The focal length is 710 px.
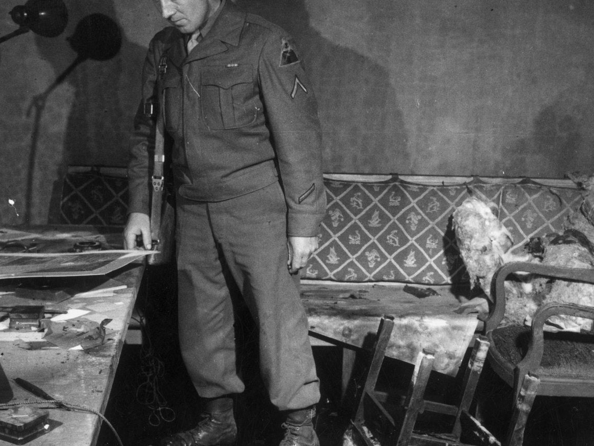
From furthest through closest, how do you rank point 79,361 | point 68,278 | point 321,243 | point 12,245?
1. point 321,243
2. point 12,245
3. point 68,278
4. point 79,361

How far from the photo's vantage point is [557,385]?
2971mm

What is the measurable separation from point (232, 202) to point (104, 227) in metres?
1.15

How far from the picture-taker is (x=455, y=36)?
443 centimetres

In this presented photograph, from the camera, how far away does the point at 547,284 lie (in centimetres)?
377

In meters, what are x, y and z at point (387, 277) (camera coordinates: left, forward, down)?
(-0.55, 4.32, 0.33)

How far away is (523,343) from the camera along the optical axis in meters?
3.24

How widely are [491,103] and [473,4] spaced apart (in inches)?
24.2

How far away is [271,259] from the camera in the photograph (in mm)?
2903

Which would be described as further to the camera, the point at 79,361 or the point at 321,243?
the point at 321,243

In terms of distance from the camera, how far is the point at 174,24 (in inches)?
113

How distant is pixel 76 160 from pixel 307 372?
7.68 ft

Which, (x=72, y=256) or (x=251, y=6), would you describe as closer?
(x=72, y=256)

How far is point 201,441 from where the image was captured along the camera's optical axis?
3.10 m

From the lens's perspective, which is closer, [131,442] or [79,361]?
[79,361]

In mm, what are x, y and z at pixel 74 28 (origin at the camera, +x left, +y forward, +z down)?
(1359, 4410, -1189)

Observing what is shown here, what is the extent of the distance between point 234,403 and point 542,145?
2.53 meters

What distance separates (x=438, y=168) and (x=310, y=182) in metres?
1.95

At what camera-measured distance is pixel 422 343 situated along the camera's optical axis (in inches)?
145

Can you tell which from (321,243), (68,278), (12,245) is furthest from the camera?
(321,243)

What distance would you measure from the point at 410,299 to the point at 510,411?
0.88 metres

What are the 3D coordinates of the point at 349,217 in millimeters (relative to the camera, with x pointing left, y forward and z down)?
(-318, 4306, -36)

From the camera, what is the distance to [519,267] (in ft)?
11.0
